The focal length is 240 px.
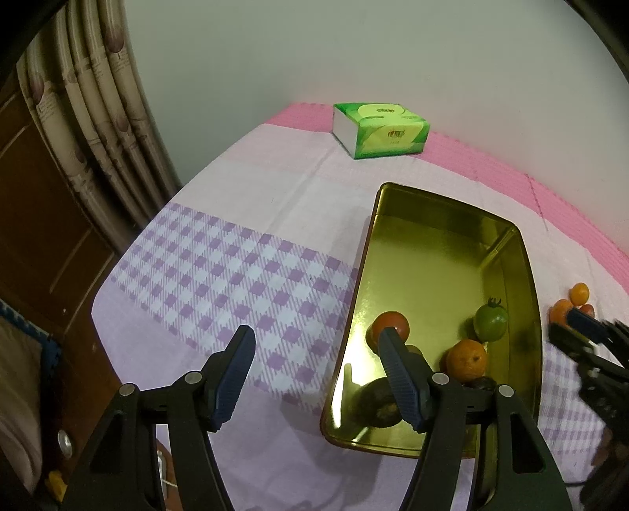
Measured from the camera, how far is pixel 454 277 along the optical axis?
221mm

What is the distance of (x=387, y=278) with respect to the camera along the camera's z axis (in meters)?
0.22

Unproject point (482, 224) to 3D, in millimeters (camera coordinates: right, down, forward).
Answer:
(188, -47, 223)

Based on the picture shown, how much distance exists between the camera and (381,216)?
10.33 inches

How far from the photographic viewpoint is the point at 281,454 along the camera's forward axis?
0.14 m

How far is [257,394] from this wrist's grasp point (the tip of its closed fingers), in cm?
8.8

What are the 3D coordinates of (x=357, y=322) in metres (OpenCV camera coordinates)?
(0.035, 0.048, 0.199)

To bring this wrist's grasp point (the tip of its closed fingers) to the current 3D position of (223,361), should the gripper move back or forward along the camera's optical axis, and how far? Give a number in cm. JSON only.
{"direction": "back", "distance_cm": 4.7}

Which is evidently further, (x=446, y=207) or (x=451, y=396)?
(x=446, y=207)

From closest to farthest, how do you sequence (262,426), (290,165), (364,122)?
1. (262,426)
2. (364,122)
3. (290,165)

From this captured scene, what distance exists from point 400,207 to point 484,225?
0.339ft

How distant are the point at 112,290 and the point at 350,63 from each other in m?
0.57

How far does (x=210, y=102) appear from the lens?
0.56 m

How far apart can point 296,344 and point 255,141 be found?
342 mm

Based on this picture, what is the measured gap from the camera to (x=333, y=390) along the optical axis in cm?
12.9

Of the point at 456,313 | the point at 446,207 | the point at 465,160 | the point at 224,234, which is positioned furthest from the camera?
the point at 465,160

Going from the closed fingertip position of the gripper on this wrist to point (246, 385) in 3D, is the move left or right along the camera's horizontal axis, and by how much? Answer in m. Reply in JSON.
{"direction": "left", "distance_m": 0.055}

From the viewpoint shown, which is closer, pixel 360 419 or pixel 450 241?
pixel 360 419

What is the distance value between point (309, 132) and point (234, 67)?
13.49 inches

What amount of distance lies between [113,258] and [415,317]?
1250 mm

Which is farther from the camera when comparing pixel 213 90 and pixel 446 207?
pixel 213 90

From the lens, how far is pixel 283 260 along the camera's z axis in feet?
0.77

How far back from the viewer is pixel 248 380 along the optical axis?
0.17 meters

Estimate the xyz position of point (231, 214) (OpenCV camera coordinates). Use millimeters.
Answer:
(-99, -60, 271)

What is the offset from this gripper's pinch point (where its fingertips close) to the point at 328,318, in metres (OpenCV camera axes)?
(0.011, 0.010, 0.071)

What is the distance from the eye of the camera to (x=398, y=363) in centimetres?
8.8

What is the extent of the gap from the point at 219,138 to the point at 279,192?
1.858ft
